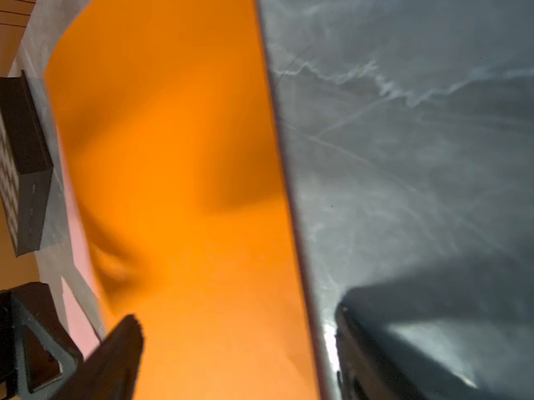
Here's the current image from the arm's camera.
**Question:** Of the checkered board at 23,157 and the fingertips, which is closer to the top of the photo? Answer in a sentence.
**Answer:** The checkered board at 23,157 is closer to the top edge than the fingertips.

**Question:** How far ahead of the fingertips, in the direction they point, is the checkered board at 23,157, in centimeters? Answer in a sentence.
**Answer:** The fingertips would draw even with the checkered board at 23,157 after a forward move of 26.1 centimeters.

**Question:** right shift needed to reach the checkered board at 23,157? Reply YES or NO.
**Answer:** NO

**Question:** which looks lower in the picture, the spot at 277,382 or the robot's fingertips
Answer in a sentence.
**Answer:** In the picture, the spot at 277,382 appears lower than the robot's fingertips.

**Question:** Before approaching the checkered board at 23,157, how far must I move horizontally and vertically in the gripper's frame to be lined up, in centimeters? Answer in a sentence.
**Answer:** Move the gripper 27.4 centimeters to the left and 6.1 centimeters down.

